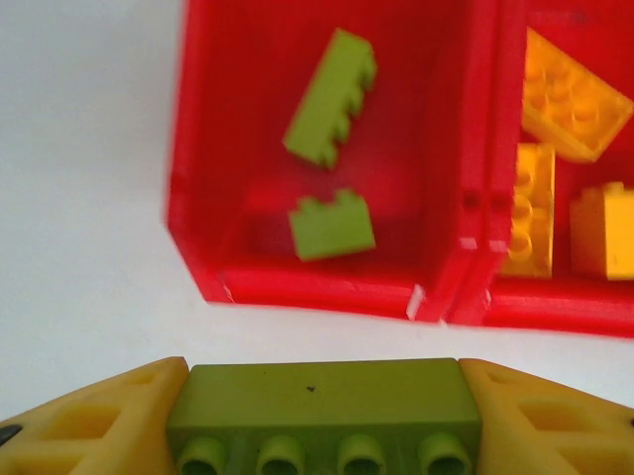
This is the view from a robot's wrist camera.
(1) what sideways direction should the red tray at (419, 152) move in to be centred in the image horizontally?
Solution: Left.
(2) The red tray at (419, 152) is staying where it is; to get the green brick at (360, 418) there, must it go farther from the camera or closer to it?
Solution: Farther.
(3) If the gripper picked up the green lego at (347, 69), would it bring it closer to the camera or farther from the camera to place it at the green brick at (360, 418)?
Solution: Closer.
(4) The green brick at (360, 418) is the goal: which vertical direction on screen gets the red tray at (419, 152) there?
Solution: Down.
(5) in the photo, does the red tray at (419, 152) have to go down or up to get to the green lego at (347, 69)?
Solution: Up.
